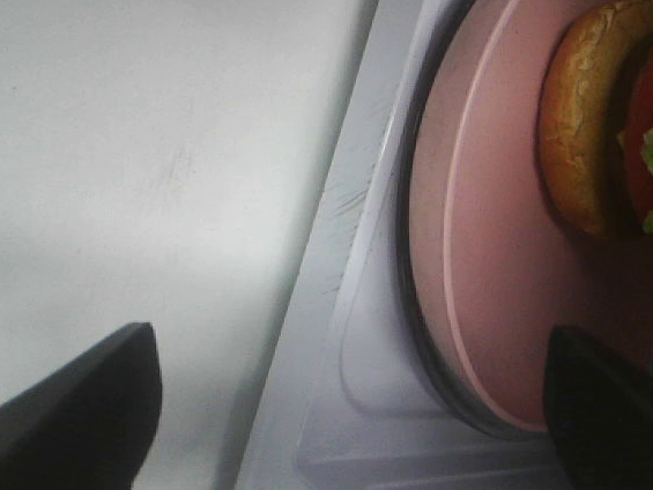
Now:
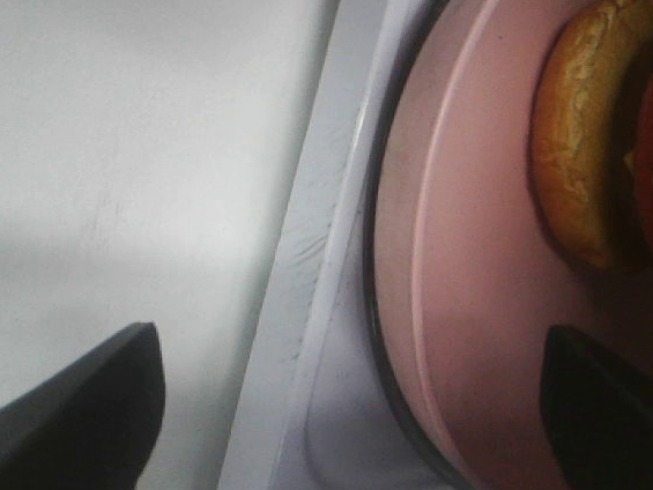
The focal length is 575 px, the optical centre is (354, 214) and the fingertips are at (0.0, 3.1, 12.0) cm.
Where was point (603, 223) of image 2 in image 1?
[597, 196]
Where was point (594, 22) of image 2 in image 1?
[595, 22]
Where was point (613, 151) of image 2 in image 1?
[607, 133]
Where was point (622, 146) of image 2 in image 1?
[615, 127]
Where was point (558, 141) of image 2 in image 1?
[562, 122]
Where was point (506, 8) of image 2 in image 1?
[523, 5]
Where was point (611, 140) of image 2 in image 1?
[607, 122]
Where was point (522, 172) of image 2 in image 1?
[529, 149]
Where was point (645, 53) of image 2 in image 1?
[637, 50]
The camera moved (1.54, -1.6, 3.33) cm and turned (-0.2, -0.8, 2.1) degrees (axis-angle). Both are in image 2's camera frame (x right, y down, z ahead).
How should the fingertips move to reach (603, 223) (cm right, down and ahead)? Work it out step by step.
Same point in image 1: (597, 196)
Lens distortion: small
With the camera's turn undone = (597, 196) rotated by (0.2, 0.8, -2.1) degrees = (606, 185)
Disparity in y = 185 - 223 = -38 px
Pixels from centre = 185 - 214 = -29 px
Depth = (focal length * move down - pixels from centre * move ahead) / disparity = (575 * (-1.6) - (-29) * 3.33) / (-38) = (-920 - (-96.57)) / (-38) = -823.43 / (-38) = 21.7 cm
Right of the camera = (x - centre x) * depth / focal length = (603 - 354) * 21.7 / 575 = 9.4 cm
Down from the camera = (y - centre y) * depth / focal length = (223 - 214) * 21.7 / 575 = 0.3 cm
From the fingertips = (right, down, depth) - fingertips = (9.4, 0.3, 21.7) - (0.0, 3.1, 12.0) = (9.4, -2.8, 9.7) cm
Between the fingers? no
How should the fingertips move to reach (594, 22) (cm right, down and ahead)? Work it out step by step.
Same point in image 1: (595, 22)
Lens distortion: small
With the camera's turn undone = (595, 22) rotated by (0.2, 0.8, -2.1) degrees = (597, 10)
Disparity in y = 10 - 22 = -12 px
Pixels from centre = 10 - 214 = -204 px
Depth = (focal length * move down - pixels from centre * move ahead) / disparity = (575 * (-1.6) - (-204) * 3.33) / (-12) = (-920 - (-679.32)) / (-12) = -240.68 / (-12) = 20.1 cm
Right of the camera = (x - centre x) * depth / focal length = (594 - 354) * 20.1 / 575 = 8.4 cm
Down from the camera = (y - centre y) * depth / focal length = (22 - 214) * 20.1 / 575 = -6.7 cm
From the fingertips = (right, down, depth) - fingertips = (8.4, -6.7, 20.1) - (0.0, 3.1, 12.0) = (8.4, -9.8, 8.1) cm
Between the fingers? no
